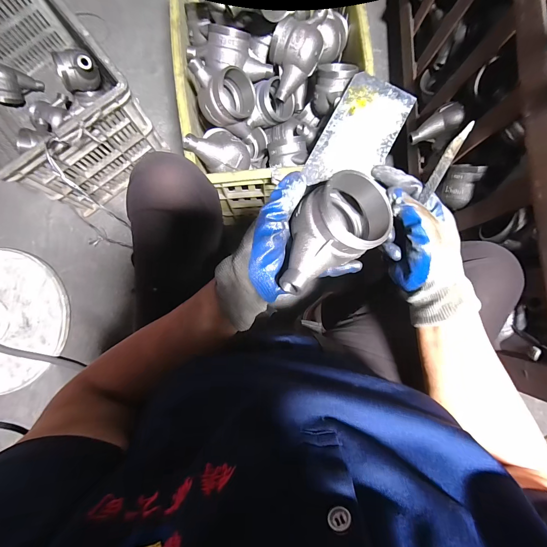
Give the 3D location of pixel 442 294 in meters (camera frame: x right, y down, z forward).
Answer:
(0.169, 0.021, 0.277)

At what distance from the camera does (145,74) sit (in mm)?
819

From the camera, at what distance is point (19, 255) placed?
747mm

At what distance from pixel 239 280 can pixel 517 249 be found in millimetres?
457

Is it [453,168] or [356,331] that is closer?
[356,331]

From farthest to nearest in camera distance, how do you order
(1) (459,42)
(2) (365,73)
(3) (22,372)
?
(3) (22,372) > (1) (459,42) > (2) (365,73)

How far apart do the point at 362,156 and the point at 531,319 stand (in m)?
0.379

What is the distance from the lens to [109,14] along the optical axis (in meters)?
0.852

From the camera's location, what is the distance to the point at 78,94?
0.704 m

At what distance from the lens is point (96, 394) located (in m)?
0.237

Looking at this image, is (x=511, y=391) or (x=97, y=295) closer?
(x=511, y=391)

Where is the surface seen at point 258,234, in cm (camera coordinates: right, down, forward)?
(-1.5, -3.8, 27.1)

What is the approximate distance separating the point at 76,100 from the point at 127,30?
34.0cm

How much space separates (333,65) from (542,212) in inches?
17.55

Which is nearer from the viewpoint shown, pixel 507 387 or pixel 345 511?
pixel 345 511

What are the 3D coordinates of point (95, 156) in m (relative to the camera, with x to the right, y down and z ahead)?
(-0.410, -0.268, 0.639)

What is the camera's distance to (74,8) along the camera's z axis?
0.821 meters

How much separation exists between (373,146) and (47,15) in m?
0.887

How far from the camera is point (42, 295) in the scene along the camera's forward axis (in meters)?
0.731

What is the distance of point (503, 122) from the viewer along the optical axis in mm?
434

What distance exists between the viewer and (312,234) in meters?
0.271

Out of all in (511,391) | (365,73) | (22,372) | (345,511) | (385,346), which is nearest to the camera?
(345,511)

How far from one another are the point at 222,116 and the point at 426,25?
575 mm
